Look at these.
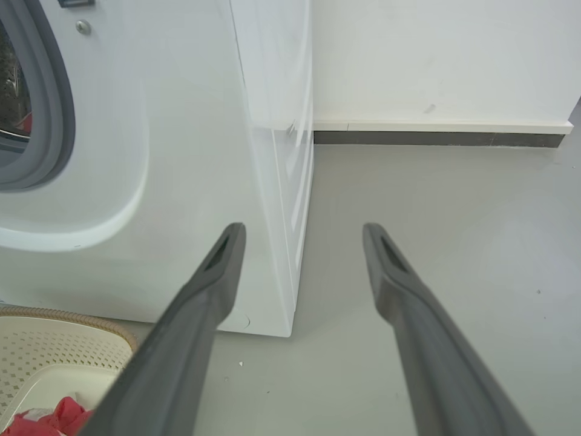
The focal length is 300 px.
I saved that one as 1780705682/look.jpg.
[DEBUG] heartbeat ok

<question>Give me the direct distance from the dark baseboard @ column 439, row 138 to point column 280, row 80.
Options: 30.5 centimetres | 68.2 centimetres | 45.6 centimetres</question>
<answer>68.2 centimetres</answer>
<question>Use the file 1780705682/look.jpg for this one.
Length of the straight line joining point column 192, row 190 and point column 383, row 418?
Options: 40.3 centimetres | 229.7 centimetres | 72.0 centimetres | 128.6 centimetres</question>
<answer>40.3 centimetres</answer>
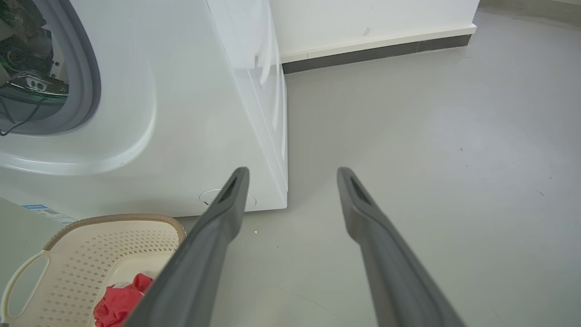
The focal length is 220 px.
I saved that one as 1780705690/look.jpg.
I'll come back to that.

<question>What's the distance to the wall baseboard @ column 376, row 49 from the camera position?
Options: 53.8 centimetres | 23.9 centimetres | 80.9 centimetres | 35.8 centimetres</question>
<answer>80.9 centimetres</answer>
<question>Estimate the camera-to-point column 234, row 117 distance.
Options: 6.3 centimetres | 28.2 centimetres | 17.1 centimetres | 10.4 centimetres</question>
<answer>28.2 centimetres</answer>
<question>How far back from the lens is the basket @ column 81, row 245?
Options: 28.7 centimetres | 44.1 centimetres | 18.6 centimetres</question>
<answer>44.1 centimetres</answer>
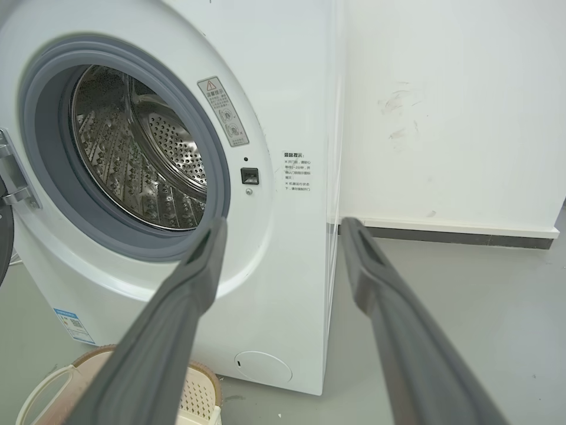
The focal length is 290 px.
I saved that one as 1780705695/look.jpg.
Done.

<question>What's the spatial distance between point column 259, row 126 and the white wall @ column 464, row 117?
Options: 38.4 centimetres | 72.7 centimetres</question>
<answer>72.7 centimetres</answer>
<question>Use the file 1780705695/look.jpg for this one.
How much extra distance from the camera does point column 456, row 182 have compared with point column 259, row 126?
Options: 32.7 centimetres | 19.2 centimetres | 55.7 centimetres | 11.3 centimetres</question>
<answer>55.7 centimetres</answer>
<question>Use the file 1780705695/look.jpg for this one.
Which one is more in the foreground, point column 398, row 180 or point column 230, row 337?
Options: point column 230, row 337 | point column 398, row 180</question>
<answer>point column 230, row 337</answer>
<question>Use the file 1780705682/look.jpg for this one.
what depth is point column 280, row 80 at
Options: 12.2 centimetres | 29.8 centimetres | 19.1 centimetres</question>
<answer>29.8 centimetres</answer>
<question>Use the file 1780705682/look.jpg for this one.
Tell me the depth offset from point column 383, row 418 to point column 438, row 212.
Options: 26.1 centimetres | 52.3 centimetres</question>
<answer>26.1 centimetres</answer>
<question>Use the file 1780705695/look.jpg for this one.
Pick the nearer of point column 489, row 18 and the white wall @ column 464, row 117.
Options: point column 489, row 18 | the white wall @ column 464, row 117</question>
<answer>point column 489, row 18</answer>
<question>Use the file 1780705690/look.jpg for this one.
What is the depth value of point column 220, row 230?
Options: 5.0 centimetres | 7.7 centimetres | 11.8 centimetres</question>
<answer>7.7 centimetres</answer>
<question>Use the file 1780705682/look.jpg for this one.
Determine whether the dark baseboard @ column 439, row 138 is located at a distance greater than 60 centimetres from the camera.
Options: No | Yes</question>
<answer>Yes</answer>
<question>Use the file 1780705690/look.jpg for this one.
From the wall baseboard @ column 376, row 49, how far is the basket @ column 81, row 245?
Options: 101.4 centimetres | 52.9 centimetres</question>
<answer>101.4 centimetres</answer>
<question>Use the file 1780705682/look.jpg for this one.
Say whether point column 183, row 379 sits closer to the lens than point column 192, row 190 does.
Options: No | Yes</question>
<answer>Yes</answer>
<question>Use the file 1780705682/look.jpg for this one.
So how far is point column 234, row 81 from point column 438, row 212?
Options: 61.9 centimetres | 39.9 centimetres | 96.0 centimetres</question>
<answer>61.9 centimetres</answer>
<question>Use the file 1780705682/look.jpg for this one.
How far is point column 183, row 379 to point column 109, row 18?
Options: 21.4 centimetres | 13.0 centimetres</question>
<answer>21.4 centimetres</answer>
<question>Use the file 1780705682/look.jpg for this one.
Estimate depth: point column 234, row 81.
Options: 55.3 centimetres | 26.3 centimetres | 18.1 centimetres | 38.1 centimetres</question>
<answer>18.1 centimetres</answer>
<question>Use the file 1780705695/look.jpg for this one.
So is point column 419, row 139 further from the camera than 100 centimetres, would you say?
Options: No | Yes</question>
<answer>No</answer>
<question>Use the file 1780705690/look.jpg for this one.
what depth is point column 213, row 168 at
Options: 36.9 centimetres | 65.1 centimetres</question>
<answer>36.9 centimetres</answer>
